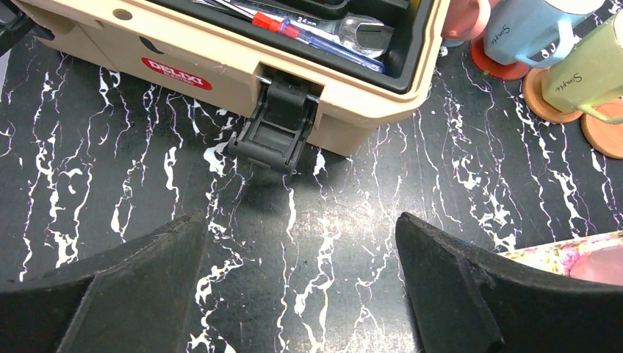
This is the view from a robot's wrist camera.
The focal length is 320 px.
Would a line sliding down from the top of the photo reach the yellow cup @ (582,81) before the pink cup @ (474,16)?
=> No
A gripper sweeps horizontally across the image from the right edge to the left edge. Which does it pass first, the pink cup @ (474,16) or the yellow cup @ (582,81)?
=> The yellow cup
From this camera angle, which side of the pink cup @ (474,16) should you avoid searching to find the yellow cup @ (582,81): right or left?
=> Left
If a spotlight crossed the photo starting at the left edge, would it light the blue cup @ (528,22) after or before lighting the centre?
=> After
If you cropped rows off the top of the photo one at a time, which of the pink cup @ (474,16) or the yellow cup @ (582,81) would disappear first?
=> The pink cup
